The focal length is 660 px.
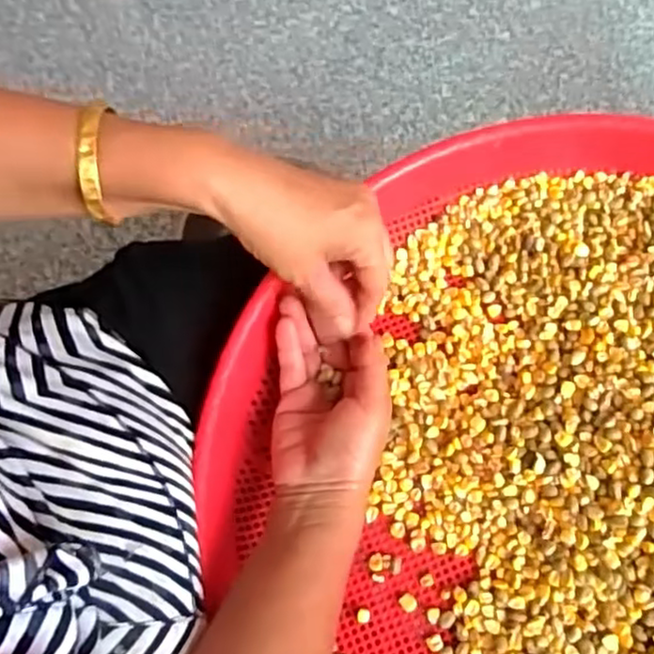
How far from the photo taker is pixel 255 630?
1.047ft

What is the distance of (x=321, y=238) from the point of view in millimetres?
365

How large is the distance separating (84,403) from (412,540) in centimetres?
21.1

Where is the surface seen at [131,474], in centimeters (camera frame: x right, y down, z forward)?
(-9.6, 7.7, 34.6)

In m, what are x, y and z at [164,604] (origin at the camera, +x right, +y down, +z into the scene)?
(-0.077, 0.138, 0.325)

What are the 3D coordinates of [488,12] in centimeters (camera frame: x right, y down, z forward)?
(24.1, -44.6, 97.5)

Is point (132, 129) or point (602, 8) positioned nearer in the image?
point (132, 129)

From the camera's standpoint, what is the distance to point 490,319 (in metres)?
0.455

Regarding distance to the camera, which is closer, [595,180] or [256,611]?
[256,611]

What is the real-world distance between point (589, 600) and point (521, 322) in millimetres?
186

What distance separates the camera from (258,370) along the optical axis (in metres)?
0.442

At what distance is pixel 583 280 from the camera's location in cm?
43.7

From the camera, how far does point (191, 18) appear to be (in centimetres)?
103.1

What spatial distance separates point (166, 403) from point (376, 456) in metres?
0.128

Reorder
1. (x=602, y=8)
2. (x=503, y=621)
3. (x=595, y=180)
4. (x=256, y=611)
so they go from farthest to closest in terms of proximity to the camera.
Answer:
(x=602, y=8)
(x=595, y=180)
(x=503, y=621)
(x=256, y=611)

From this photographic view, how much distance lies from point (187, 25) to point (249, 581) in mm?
895

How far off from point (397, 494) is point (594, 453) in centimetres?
12.8

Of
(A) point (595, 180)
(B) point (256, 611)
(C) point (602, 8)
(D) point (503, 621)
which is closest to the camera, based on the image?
(B) point (256, 611)

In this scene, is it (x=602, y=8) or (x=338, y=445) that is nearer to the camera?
(x=338, y=445)

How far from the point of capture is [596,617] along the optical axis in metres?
0.368

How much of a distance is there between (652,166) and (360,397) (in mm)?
259

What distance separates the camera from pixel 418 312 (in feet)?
1.534

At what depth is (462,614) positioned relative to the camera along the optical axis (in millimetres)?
389
